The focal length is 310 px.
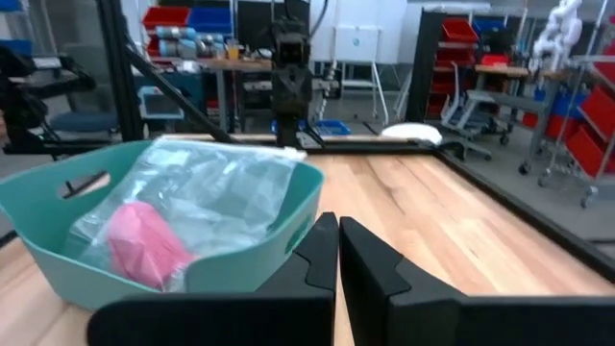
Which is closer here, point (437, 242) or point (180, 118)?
point (437, 242)

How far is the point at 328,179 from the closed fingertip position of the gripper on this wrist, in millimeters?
507

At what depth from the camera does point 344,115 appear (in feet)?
16.755

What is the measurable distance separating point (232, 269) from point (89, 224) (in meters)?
0.179

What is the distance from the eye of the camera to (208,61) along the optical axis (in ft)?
8.050

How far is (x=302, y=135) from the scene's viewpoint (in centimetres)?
80.3

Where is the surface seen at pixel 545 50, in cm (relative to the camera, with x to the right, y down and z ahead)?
(215.6, -113.1, 281.8)

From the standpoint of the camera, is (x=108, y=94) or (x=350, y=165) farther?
(x=108, y=94)

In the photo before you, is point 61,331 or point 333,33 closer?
point 61,331

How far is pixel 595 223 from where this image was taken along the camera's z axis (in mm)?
2183

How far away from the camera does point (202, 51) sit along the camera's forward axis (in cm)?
251.6

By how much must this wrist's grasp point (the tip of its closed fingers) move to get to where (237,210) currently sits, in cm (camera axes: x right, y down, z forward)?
(-8.1, 1.8, 19.7)

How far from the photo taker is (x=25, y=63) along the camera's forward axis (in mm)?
651

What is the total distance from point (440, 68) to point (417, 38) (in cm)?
53.3

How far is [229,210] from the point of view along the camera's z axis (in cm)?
30.8

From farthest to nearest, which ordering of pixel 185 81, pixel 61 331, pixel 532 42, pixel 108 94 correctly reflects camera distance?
1. pixel 532 42
2. pixel 108 94
3. pixel 185 81
4. pixel 61 331

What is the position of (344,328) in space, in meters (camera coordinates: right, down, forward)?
(0.032, 0.142, 0.285)

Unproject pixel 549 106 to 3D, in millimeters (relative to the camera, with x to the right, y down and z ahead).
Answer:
(2209, -626, 2841)

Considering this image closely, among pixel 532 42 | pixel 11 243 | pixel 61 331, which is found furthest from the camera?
pixel 532 42

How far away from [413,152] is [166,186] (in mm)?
608

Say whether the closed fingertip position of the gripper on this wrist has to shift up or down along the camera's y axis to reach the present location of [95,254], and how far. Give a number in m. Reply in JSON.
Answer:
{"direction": "down", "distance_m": 0.051}

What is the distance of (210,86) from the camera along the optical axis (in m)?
2.628

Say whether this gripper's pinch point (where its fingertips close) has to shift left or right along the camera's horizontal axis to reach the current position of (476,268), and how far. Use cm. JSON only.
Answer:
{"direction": "right", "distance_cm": 19.0}

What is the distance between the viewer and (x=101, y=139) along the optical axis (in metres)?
0.750

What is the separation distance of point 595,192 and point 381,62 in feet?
10.511

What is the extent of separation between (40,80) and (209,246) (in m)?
0.713

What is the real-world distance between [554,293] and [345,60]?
4.674 metres
